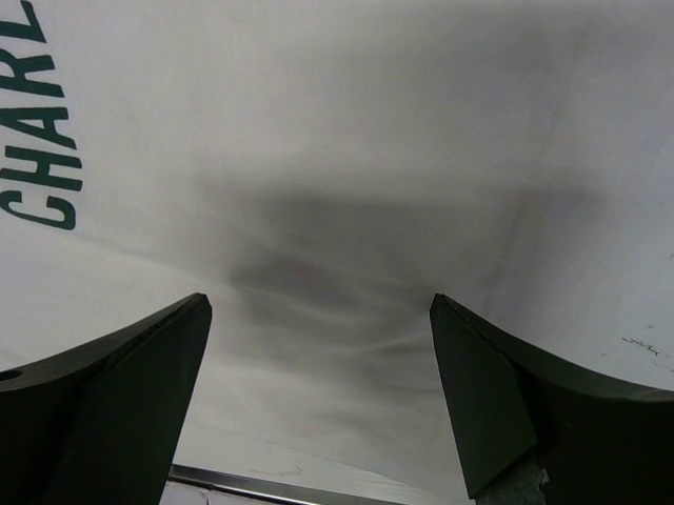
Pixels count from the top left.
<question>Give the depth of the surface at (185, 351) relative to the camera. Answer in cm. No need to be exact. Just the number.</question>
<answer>13</answer>
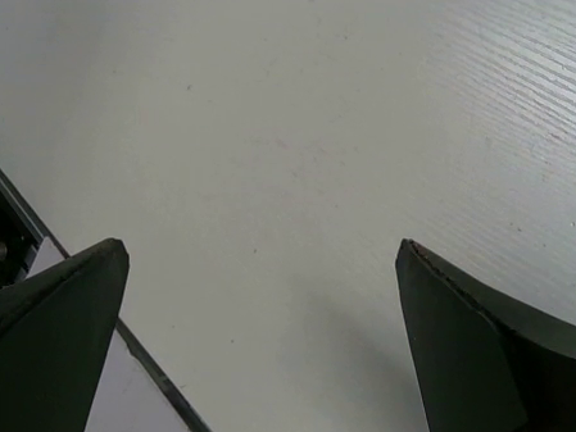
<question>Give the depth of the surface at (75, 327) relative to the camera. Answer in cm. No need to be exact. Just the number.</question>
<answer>11</answer>
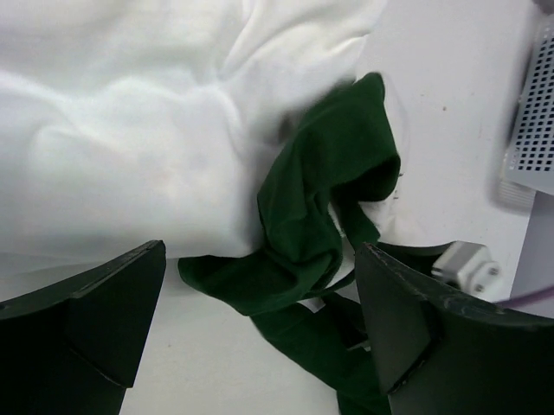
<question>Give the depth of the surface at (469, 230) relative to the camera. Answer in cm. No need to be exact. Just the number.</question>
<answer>58</answer>
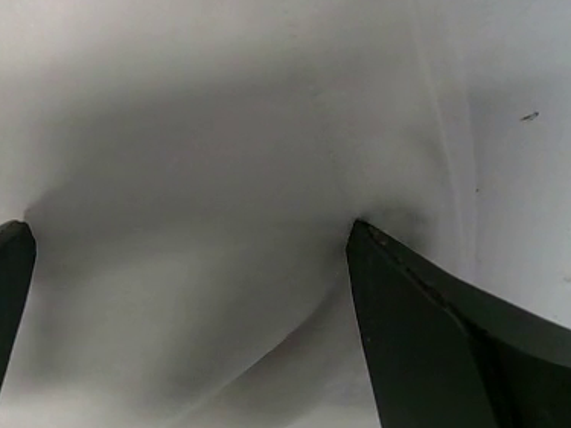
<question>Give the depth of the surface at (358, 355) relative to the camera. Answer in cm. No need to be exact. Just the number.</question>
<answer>17</answer>
